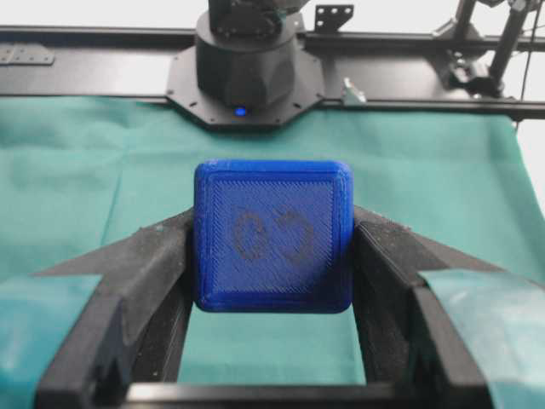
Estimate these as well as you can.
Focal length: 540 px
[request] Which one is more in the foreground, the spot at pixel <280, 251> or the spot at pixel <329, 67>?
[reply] The spot at pixel <280, 251>
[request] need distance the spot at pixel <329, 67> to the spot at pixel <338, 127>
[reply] Around 13.4 cm
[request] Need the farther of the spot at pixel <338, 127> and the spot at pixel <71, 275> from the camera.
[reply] The spot at pixel <338, 127>
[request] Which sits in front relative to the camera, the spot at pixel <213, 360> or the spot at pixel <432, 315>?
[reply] The spot at pixel <432, 315>
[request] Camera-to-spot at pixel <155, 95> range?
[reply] Around 67.9 cm
